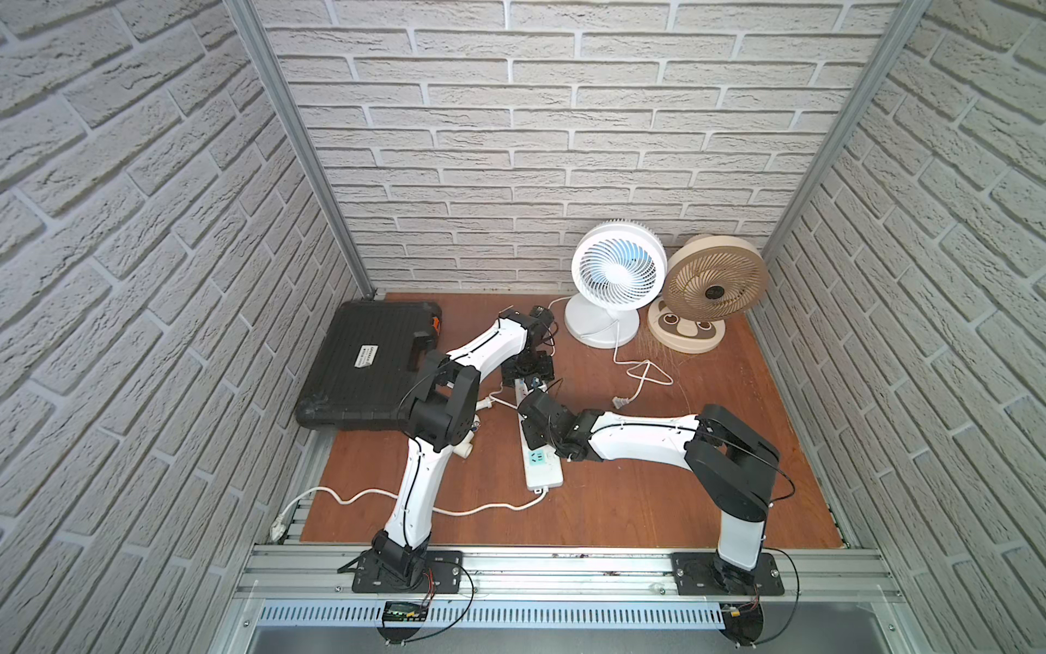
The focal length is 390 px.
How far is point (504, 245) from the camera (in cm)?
113.8
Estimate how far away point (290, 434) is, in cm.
89.3
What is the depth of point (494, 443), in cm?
92.4
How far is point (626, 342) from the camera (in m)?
1.107
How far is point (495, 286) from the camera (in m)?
1.255
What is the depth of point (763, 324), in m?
1.180
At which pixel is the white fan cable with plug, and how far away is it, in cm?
(643, 371), 92.8 cm
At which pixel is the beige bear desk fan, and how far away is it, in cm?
(710, 280), 91.9 cm
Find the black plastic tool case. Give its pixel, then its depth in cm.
(371, 357), 98.1 cm
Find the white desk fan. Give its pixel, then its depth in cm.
(618, 267), 90.5 cm
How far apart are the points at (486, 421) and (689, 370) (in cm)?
55.1
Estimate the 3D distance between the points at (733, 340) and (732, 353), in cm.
5.1
